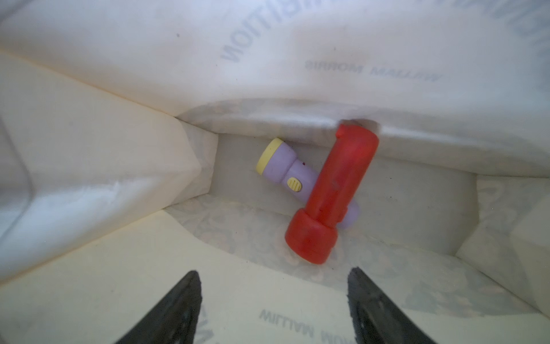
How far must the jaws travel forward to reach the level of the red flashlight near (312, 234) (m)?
0.067
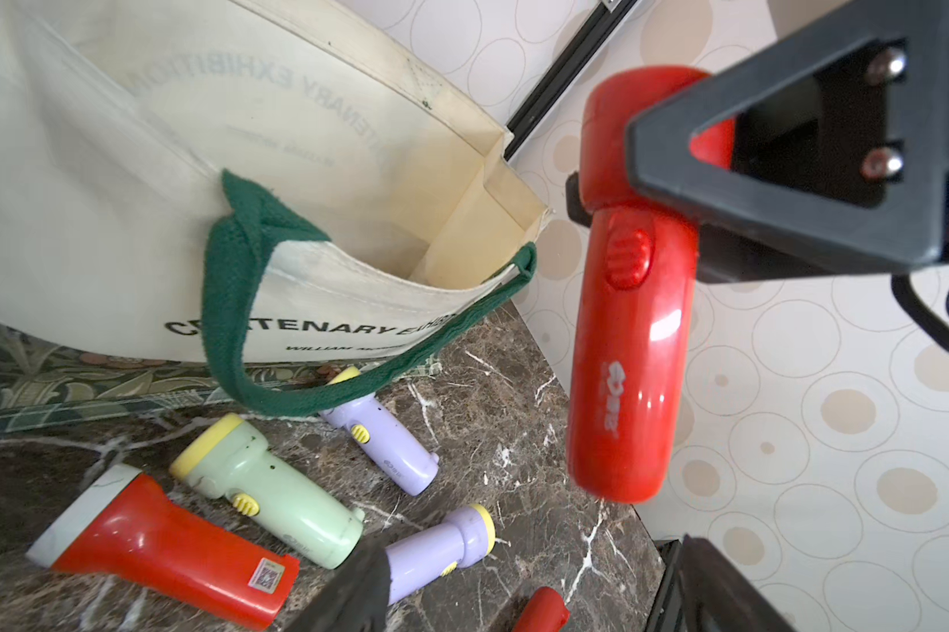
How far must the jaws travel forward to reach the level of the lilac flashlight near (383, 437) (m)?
0.200
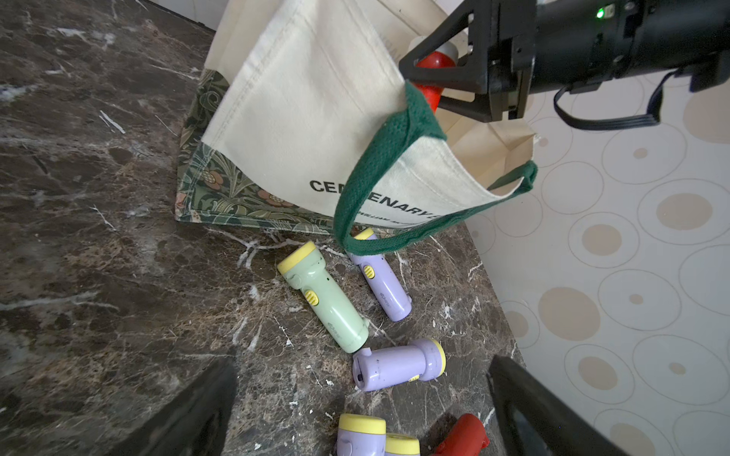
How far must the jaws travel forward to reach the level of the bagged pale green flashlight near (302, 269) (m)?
0.149
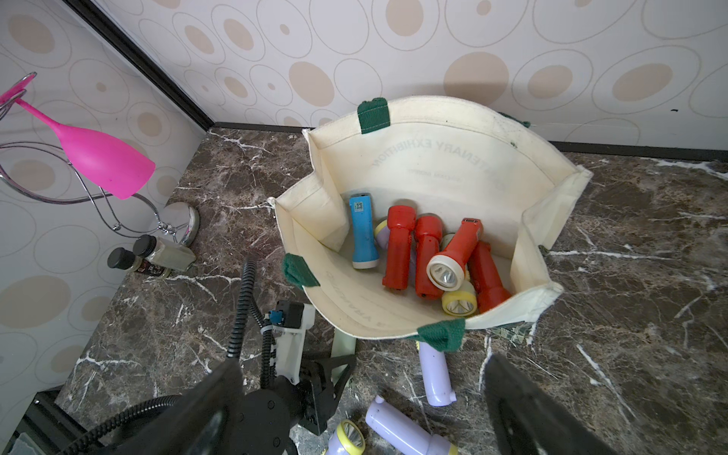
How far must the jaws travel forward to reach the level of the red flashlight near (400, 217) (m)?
0.296
